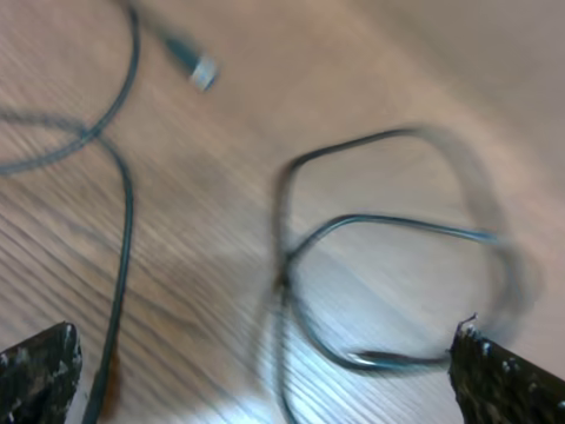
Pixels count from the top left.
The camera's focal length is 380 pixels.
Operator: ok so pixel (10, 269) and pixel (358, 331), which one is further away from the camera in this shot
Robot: Pixel (358, 331)
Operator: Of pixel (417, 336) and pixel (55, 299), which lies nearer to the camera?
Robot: Pixel (55, 299)
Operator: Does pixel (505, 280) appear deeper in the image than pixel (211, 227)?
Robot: Yes
